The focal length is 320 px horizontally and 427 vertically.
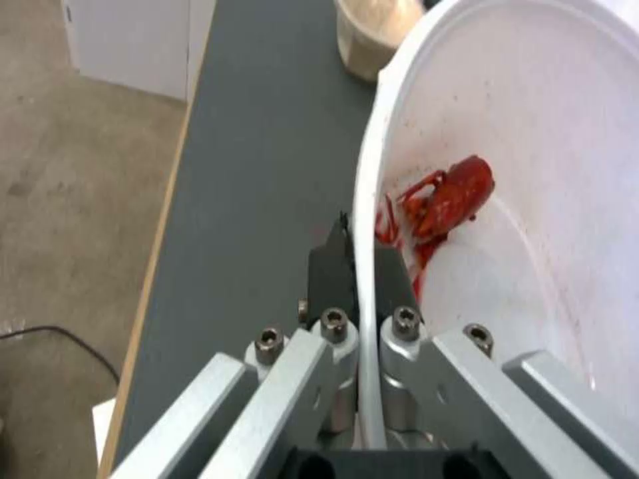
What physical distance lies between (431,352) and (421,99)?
0.124m

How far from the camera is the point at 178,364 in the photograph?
0.211 m

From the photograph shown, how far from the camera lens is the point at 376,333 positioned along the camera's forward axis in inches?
3.91

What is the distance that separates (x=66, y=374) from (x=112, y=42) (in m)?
0.957

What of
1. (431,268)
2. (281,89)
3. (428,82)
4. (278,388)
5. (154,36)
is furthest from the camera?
(154,36)

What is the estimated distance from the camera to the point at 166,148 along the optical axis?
127.8cm

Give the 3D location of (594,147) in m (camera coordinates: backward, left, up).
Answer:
(-0.191, -0.164, 0.041)

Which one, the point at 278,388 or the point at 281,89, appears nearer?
the point at 278,388

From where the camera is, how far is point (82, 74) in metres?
1.314

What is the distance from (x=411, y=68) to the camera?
134 millimetres

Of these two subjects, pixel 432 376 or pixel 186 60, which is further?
pixel 186 60

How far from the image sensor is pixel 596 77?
0.179 m

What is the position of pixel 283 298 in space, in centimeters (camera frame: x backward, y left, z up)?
(-26.0, 2.9, -3.6)

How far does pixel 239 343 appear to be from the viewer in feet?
0.757

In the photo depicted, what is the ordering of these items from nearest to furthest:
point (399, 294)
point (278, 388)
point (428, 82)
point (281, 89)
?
point (278, 388)
point (399, 294)
point (428, 82)
point (281, 89)

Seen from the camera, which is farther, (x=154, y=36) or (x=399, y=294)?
(x=154, y=36)

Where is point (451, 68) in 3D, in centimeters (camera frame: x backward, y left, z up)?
(-17.2, -7.0, 6.9)

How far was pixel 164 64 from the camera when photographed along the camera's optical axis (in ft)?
4.357

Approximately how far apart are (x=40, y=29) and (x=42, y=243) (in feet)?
2.811

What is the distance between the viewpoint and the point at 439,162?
0.203 metres

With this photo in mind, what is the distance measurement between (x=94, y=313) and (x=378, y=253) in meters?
1.038

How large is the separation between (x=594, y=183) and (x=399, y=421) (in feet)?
0.623

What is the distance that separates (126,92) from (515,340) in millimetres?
1559
